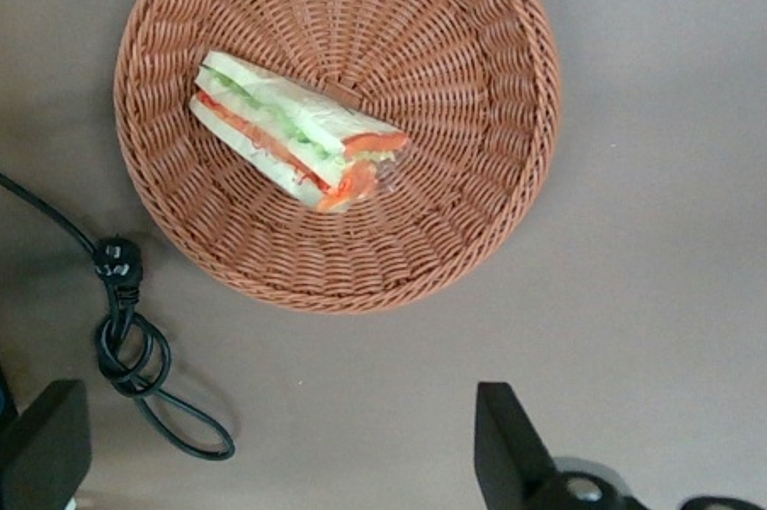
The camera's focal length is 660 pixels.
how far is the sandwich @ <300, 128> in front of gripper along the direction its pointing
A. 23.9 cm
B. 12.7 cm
A.
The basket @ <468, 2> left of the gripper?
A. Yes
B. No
B.
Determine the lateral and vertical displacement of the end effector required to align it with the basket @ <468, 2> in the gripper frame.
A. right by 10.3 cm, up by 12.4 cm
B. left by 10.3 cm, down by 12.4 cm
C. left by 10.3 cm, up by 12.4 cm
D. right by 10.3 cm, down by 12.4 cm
A.
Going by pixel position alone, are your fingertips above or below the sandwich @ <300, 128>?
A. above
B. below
B.
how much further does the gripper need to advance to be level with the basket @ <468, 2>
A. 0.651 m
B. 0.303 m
B.
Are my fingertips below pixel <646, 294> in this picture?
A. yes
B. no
A.
